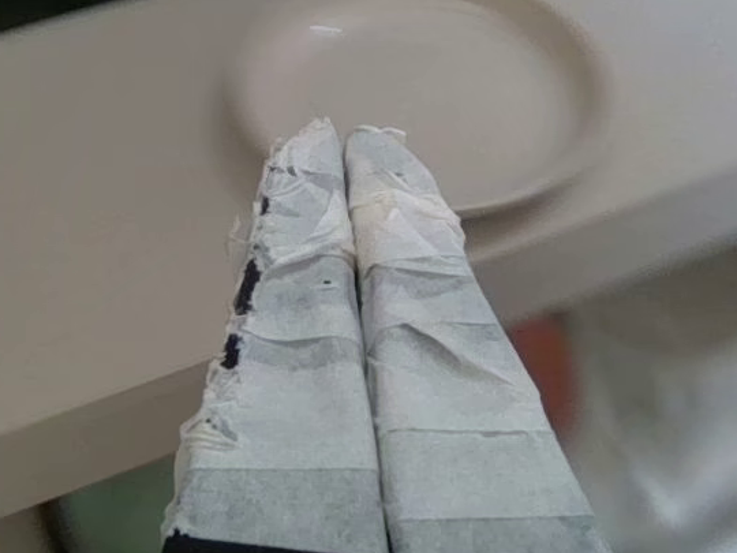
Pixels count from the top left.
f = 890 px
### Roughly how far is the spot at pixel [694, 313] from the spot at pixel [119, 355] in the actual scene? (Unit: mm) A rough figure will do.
680 mm

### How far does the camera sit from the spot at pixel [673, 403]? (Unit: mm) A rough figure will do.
880 mm

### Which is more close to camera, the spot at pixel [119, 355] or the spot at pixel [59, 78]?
The spot at pixel [119, 355]

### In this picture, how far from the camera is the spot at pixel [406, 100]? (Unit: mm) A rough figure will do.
504 mm

